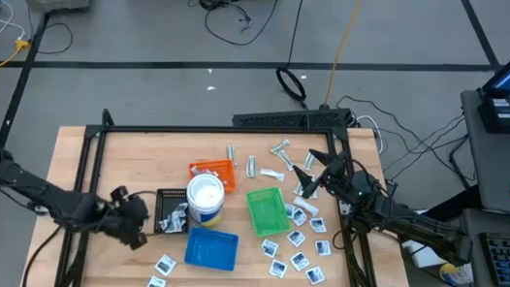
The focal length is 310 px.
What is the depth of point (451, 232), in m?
0.800
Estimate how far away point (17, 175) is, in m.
0.688
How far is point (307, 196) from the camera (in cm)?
89.8
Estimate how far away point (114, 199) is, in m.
0.883
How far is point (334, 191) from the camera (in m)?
0.902
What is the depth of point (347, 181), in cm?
89.2
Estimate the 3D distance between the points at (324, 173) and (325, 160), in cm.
5.9
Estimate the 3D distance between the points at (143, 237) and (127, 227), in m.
0.114
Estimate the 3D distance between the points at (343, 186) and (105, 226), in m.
0.656
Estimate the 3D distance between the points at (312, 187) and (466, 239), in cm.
43.0
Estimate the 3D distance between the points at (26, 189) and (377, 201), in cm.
89.5
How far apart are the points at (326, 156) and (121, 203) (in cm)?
62.4
